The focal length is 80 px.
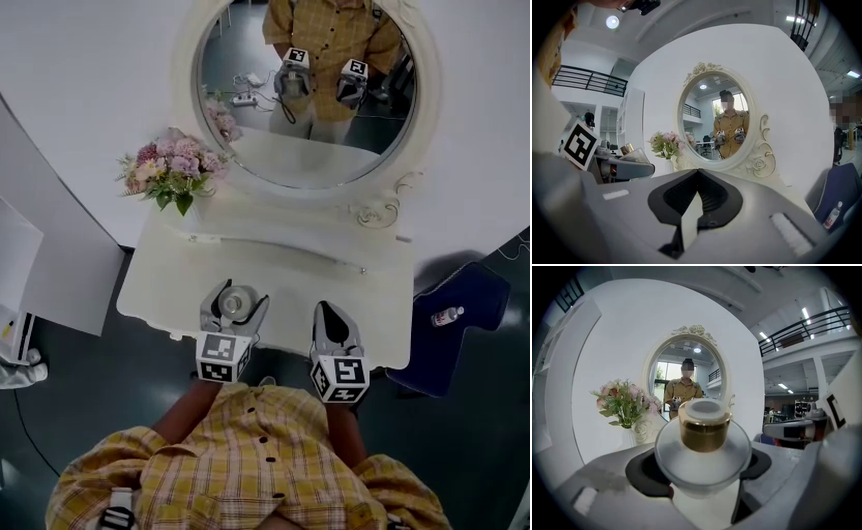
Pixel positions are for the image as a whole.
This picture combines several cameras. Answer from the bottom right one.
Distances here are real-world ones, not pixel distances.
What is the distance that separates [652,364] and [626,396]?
228mm

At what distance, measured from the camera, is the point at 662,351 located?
386 mm

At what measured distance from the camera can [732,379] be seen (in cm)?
50.2

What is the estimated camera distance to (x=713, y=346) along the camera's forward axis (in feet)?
1.469

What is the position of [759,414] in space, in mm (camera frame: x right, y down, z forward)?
(649, 166, 691)

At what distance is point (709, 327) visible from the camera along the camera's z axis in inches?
17.74

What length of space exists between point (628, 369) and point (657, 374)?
0.166 m

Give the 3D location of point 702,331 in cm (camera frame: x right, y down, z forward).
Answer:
(2.7, -43.2, 40.6)

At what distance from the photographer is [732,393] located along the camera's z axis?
0.495 metres

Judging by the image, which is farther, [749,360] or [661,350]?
[749,360]

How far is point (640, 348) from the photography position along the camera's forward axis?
33.2 cm

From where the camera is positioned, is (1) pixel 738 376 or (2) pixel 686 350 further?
(1) pixel 738 376

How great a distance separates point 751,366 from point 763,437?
0.721 meters

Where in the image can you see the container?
[705,433]

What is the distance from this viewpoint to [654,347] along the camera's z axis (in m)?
0.346

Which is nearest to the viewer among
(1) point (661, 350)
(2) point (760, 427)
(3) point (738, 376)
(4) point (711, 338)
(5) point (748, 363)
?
(1) point (661, 350)

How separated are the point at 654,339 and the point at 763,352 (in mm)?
3817

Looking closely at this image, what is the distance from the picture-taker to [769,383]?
3.241 meters
